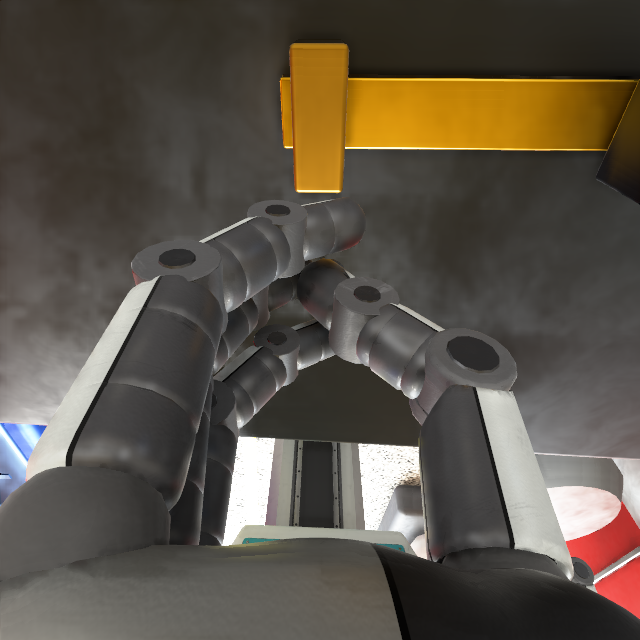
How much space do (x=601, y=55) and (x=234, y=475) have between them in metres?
2.30

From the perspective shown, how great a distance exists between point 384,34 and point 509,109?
3.47 inches

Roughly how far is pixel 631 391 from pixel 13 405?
70.8 cm

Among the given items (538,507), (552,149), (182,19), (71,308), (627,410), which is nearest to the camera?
(538,507)

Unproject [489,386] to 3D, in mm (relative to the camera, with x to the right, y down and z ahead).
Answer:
(38, 15, 85)

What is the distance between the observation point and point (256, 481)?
2193 millimetres

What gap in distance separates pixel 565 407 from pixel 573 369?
0.214 feet

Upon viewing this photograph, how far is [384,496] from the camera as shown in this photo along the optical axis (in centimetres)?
230.5

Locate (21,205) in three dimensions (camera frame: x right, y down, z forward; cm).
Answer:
(-23.0, -8.8, 29.0)

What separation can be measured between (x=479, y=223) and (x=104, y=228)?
0.30m

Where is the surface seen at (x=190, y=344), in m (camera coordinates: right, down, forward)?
(-0.021, 0.004, 0.061)

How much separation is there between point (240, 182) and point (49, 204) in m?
0.15

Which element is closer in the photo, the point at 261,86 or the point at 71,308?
the point at 261,86

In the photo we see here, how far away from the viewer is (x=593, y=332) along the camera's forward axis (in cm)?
36.5

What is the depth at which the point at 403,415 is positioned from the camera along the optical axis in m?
0.45

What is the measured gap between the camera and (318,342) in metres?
0.13

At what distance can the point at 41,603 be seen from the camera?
0.03 meters

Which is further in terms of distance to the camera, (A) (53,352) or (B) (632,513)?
(B) (632,513)

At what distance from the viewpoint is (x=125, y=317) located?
0.06 m

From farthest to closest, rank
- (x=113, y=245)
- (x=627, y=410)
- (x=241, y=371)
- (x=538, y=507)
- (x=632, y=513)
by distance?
(x=632, y=513) → (x=627, y=410) → (x=113, y=245) → (x=241, y=371) → (x=538, y=507)

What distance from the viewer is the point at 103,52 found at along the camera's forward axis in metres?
0.23

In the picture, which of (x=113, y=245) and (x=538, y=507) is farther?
(x=113, y=245)

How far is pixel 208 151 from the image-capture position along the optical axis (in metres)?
0.26
